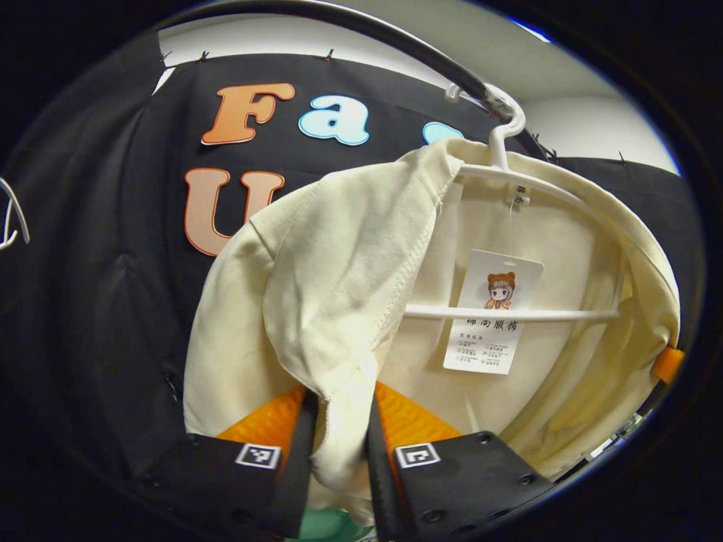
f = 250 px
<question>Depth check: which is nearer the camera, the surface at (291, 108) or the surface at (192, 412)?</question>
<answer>The surface at (192, 412).</answer>
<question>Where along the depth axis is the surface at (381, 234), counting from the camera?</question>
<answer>About 110 mm.</answer>
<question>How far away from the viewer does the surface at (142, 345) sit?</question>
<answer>About 550 mm.</answer>
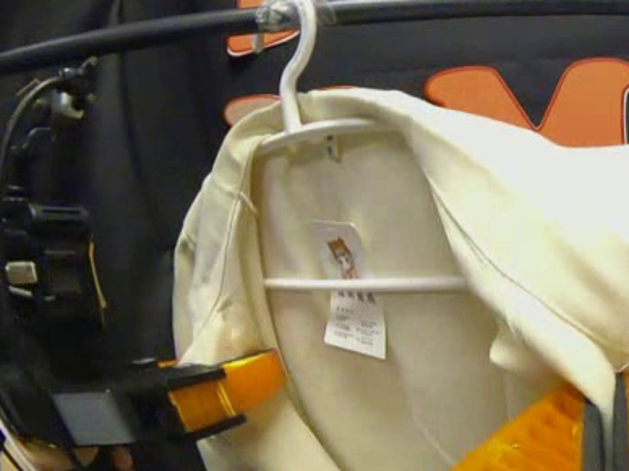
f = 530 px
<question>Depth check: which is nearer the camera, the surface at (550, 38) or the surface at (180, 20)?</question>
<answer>The surface at (180, 20).</answer>
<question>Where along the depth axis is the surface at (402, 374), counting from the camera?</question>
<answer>About 315 mm.</answer>
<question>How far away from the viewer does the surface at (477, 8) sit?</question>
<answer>About 281 mm.</answer>
